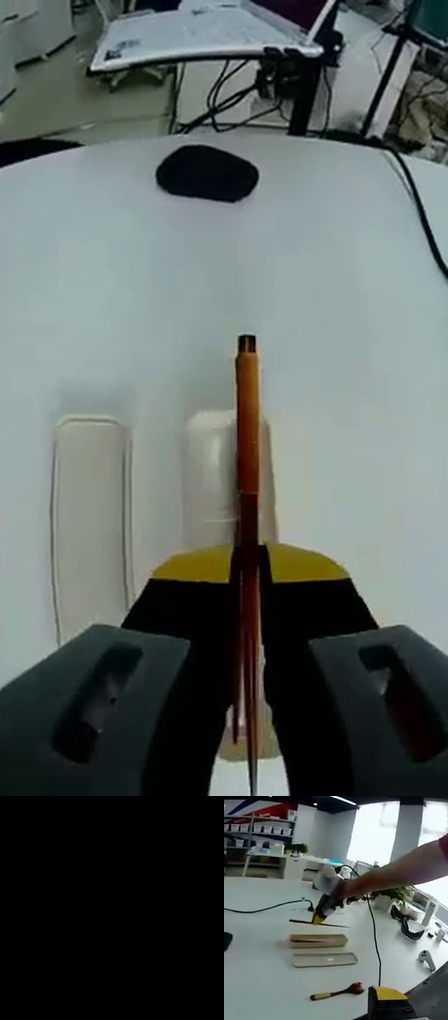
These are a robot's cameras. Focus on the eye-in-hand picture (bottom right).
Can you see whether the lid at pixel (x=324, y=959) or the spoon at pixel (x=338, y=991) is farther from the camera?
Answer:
lid
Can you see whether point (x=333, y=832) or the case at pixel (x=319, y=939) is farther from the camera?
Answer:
point (x=333, y=832)
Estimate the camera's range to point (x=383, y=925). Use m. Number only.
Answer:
0.932
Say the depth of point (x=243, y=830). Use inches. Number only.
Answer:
175.0
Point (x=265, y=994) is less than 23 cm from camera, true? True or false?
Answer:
false
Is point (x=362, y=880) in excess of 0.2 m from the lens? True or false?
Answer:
true
